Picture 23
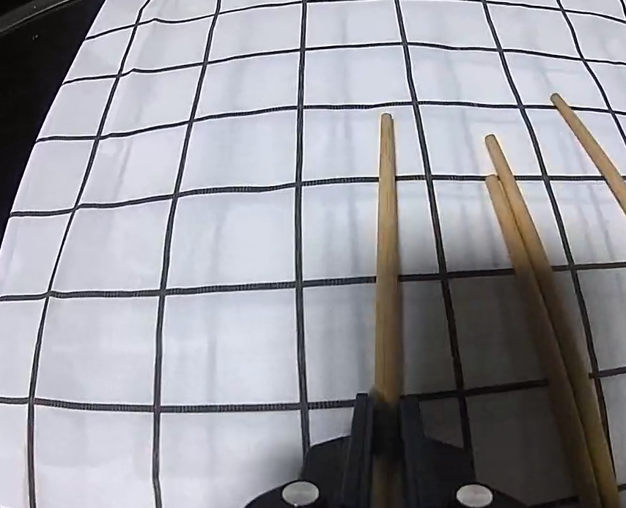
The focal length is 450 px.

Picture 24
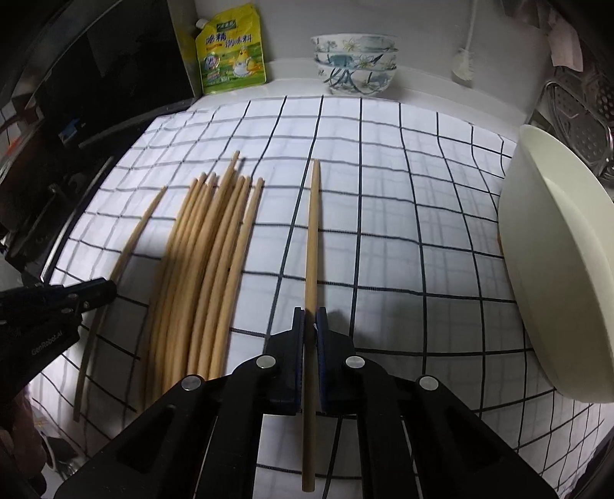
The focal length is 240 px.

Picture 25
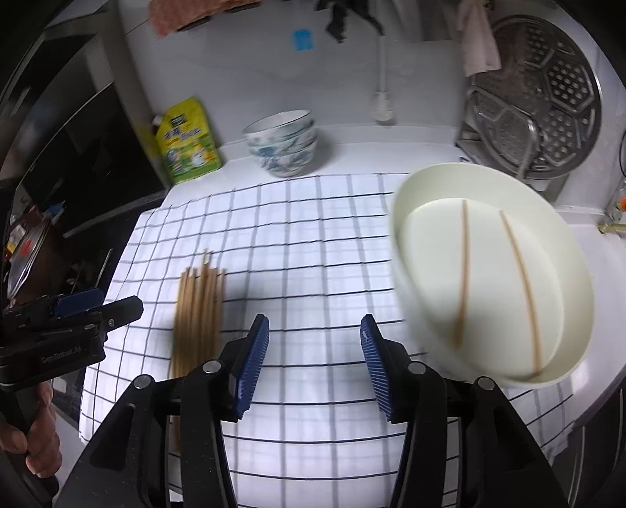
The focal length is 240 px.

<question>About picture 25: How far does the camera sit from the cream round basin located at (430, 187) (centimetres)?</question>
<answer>about 28 cm</answer>
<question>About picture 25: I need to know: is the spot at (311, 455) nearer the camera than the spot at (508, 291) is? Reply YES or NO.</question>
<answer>YES</answer>
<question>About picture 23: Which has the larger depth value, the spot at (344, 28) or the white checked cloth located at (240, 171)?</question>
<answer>the spot at (344, 28)</answer>
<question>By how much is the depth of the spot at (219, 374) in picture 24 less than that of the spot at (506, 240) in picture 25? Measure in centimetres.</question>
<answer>13 cm</answer>
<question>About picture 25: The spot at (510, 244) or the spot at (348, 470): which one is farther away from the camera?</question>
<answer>the spot at (510, 244)</answer>
